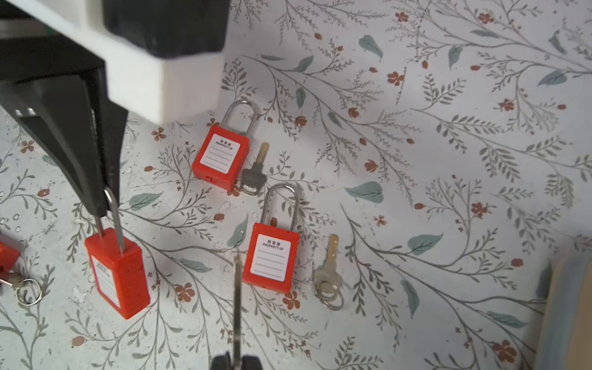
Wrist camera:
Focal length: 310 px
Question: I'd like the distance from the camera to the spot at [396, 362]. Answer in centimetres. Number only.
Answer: 24.8

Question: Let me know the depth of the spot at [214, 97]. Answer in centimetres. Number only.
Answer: 10.6

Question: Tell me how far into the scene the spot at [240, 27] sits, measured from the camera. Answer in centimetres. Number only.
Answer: 34.9

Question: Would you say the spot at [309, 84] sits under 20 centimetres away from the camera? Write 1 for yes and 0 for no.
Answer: 0

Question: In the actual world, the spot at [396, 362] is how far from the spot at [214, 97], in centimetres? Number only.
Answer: 23.4

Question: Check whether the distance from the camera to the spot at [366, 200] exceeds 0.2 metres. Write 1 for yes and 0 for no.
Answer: 1

